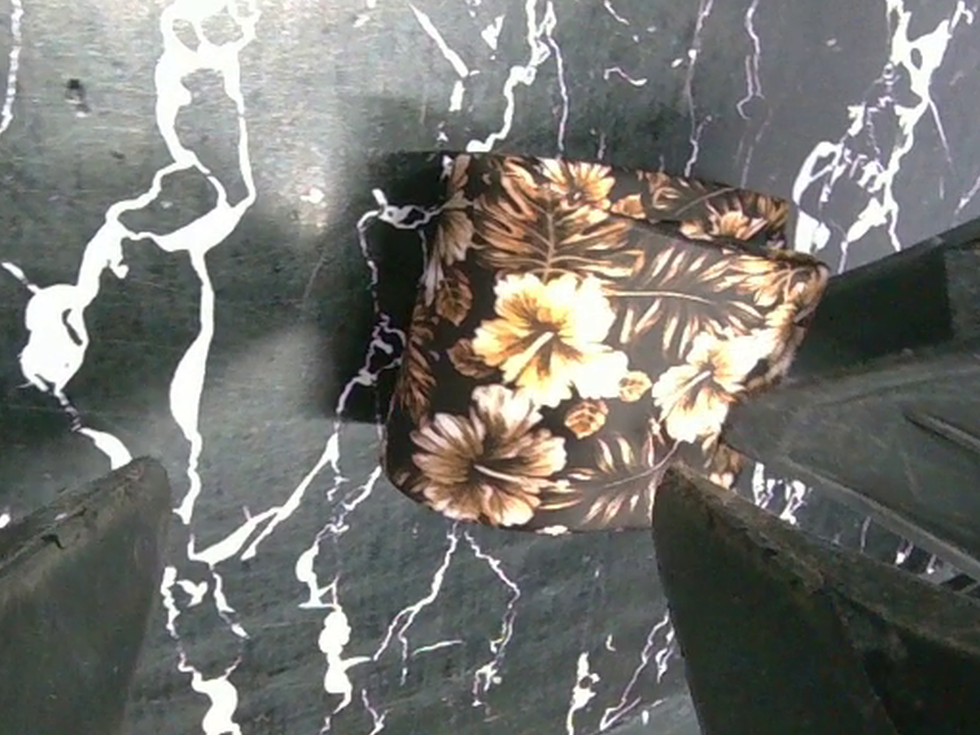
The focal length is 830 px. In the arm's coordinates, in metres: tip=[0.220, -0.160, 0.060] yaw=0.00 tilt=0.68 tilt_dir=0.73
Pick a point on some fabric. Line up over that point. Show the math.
Fabric: pixel (614, 308)
Spot straight below the gripper: (302, 379)
Offset right in the image ≈ 0.043 m
Offset up in the image ≈ 0.025 m
Image right, in the arm's axes = (cos(yaw), sin(yaw)) = (cos(0.00), sin(0.00)) = (1.000, 0.000)
Image up, in the arm's axes = (-sin(yaw), cos(yaw)) = (0.000, 1.000)
Move = offset right * image right + offset up * image up = 0.043 * (1.000, 0.000) + 0.025 * (0.000, 1.000) = (0.043, 0.025) m
New position = tip + move = (0.220, -0.160) + (0.043, 0.025) = (0.263, -0.135) m
Distance to move = sqrt(0.043^2 + 0.025^2) = 0.050 m
Lined up before the move (within 0.02 m)? 0.050 >= 0.02, so no
